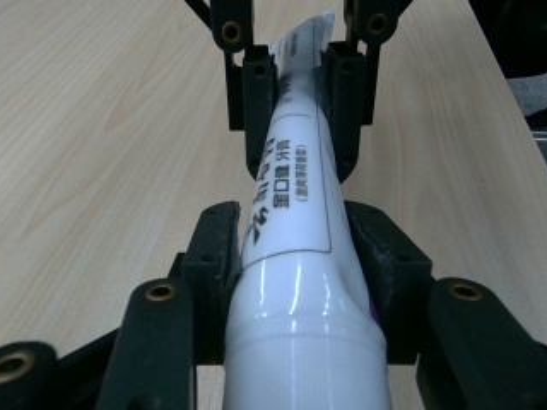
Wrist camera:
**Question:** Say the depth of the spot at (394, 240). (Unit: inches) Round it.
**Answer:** 3 inches.

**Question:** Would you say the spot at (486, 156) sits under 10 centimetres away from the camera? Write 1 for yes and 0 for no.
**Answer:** 0

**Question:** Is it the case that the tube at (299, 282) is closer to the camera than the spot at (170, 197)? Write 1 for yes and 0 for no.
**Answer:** 1

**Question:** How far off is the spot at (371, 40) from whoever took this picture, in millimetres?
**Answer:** 89 millimetres.

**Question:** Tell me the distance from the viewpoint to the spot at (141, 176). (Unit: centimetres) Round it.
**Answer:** 20 centimetres.

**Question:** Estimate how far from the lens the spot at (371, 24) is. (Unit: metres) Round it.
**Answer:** 0.09 metres.

